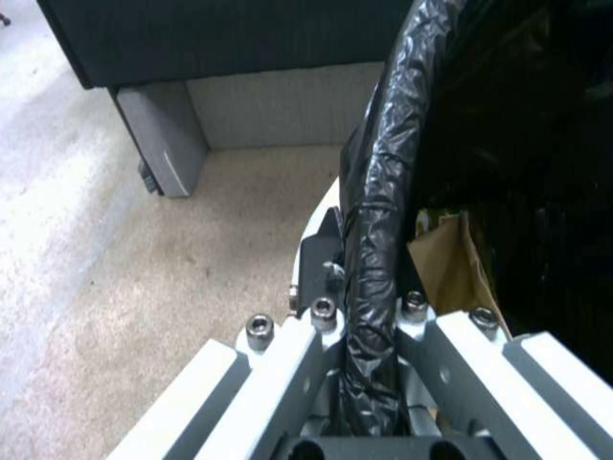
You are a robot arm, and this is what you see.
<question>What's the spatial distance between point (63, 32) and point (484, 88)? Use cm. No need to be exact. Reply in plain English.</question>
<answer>I get 54 centimeters.</answer>
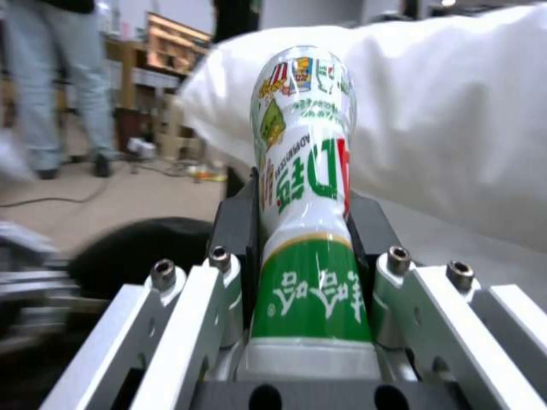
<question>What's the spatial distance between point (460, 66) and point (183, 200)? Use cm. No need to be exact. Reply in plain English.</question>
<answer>I get 140 centimeters.</answer>
